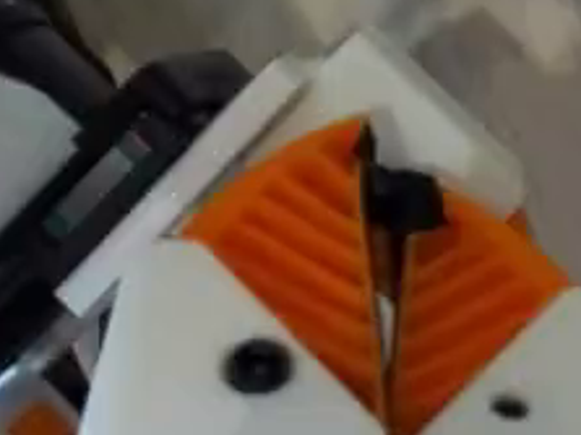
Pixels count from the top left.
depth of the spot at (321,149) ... 178 millimeters
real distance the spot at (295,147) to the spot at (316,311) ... 35 millimeters
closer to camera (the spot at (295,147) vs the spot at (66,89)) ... The spot at (295,147)
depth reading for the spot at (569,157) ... 361 millimeters
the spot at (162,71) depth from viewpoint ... 200 millimeters
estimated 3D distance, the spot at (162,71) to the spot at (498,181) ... 76 millimeters
